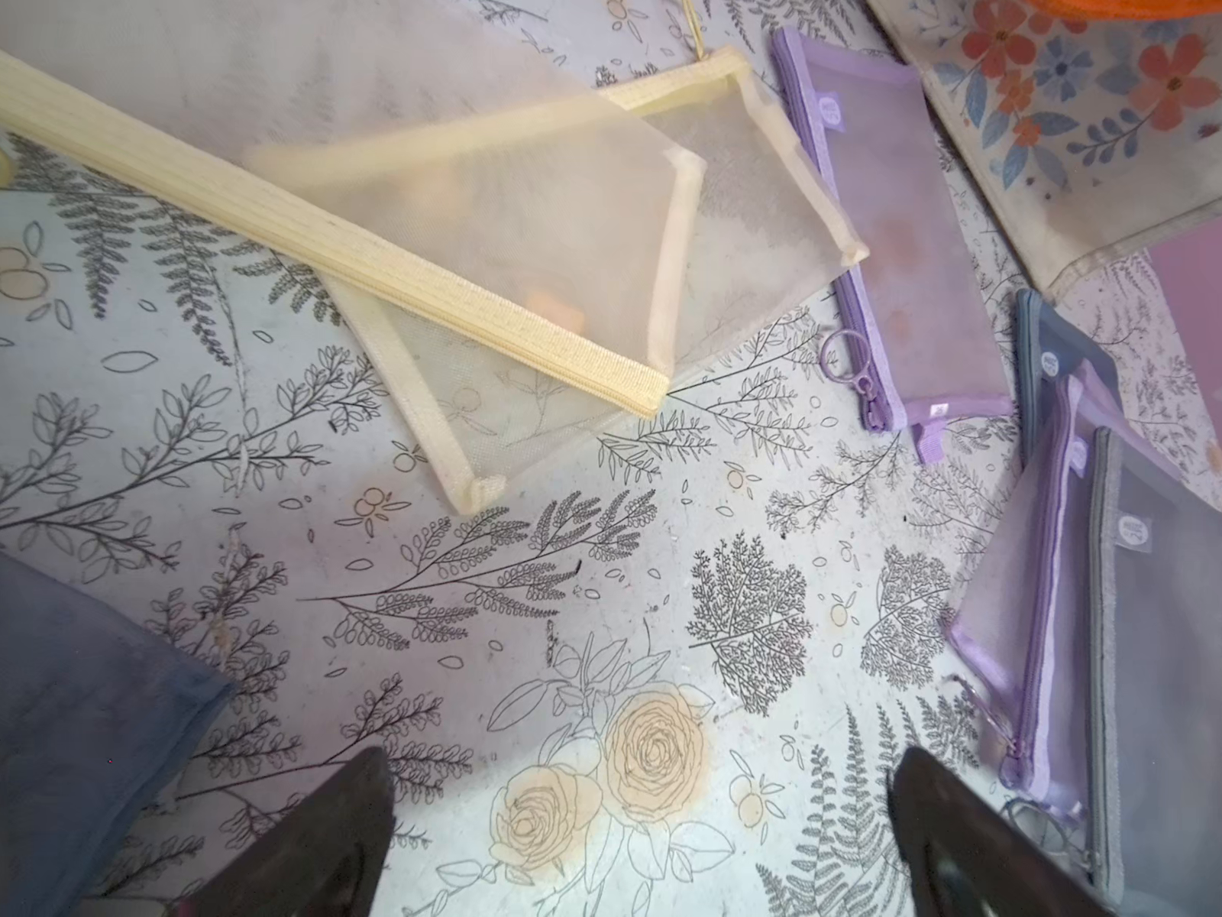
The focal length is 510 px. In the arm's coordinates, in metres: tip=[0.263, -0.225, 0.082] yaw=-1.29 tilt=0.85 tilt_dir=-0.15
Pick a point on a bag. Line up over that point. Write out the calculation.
Bag: pixel (1052, 345)
Going straight down, the gripper lands at: (547, 714)
Offset right in the picture: about 0.317 m
Offset up in the picture: about 0.189 m
Picture right, in the arm's axes = (cos(yaw), sin(yaw)) = (cos(-1.29), sin(-1.29)) = (0.277, -0.961)
Picture up, in the arm's axes = (-sin(yaw), cos(yaw)) = (0.961, 0.277)
Move = offset right * picture right + offset up * picture up = 0.317 * (0.277, -0.961) + 0.189 * (0.961, 0.277) = (0.269, -0.252) m
Goal = tip + move = (0.263, -0.225) + (0.269, -0.252) = (0.532, -0.477) m
Length of the move = sqrt(0.269^2 + (-0.252)^2) = 0.369 m
Lined up before moving (within 0.02 m)? 0.369 >= 0.02, so no
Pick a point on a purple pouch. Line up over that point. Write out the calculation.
Purple pouch: pixel (920, 338)
Going straight down, the gripper lands at: (547, 714)
Offset right in the picture: about 0.198 m
Offset up in the picture: about 0.169 m
Picture right, in the arm's axes = (cos(yaw), sin(yaw)) = (cos(-1.29), sin(-1.29)) = (0.277, -0.961)
Picture up, in the arm's axes = (-sin(yaw), cos(yaw)) = (0.961, 0.277)
Move = offset right * picture right + offset up * picture up = 0.198 * (0.277, -0.961) + 0.169 * (0.961, 0.277) = (0.217, -0.143) m
Goal = tip + move = (0.263, -0.225) + (0.217, -0.143) = (0.480, -0.368) m
Length of the move = sqrt(0.217^2 + (-0.143)^2) = 0.260 m
Lined up before moving (within 0.02 m)? 0.260 >= 0.02, so no
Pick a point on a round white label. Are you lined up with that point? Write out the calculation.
Round white label: pixel (1134, 533)
Going straight down, the gripper lands at: (547, 714)
Offset right in the picture: about 0.331 m
Offset up in the picture: about 0.074 m
Picture right, in the arm's axes = (cos(yaw), sin(yaw)) = (cos(-1.29), sin(-1.29)) = (0.277, -0.961)
Picture up, in the arm's axes = (-sin(yaw), cos(yaw)) = (0.961, 0.277)
Move = offset right * picture right + offset up * picture up = 0.331 * (0.277, -0.961) + 0.074 * (0.961, 0.277) = (0.163, -0.298) m
Goal = tip + move = (0.263, -0.225) + (0.163, -0.298) = (0.426, -0.523) m
Length of the move = sqrt(0.163^2 + (-0.298)^2) = 0.340 m
Lined up (within 0.02 m)? 0.340 >= 0.02, so no
